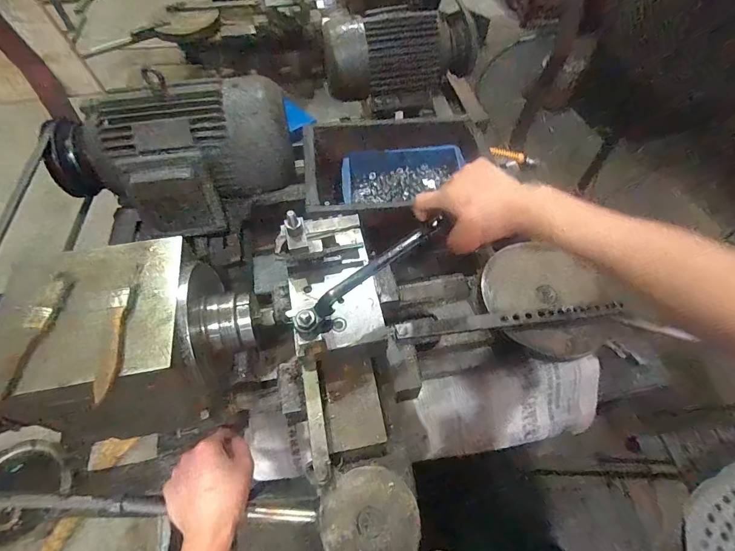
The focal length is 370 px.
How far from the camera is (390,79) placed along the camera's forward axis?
90.1 cm

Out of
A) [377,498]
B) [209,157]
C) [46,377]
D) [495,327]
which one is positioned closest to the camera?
[46,377]

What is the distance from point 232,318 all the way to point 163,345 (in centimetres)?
7.9

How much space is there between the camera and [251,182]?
2.125 ft

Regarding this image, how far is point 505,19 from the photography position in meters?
0.876

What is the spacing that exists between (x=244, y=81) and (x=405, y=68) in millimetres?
443

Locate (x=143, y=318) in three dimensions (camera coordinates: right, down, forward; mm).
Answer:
(-216, 42, 360)

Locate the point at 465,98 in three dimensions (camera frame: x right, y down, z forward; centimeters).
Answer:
(28.0, -50.6, 106.4)

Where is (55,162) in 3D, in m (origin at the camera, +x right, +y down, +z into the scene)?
(-0.496, -0.179, 0.591)

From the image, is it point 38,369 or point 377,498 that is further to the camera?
point 377,498

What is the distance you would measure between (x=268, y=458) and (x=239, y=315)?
0.901 ft

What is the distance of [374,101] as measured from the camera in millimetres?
924

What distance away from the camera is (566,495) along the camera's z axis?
111.3 cm

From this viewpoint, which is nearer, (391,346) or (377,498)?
(377,498)

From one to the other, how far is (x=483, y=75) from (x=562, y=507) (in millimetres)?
1270

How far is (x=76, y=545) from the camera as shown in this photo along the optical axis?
3.559ft

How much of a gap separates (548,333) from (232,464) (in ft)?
1.444

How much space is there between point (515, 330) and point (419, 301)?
149 millimetres

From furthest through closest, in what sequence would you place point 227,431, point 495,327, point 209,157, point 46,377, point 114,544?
point 114,544 > point 209,157 > point 495,327 > point 227,431 > point 46,377

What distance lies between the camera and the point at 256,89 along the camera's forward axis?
23.36 inches

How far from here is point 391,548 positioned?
0.368m

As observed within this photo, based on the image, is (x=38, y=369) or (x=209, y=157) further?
(x=209, y=157)

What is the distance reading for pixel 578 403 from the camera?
59.8cm
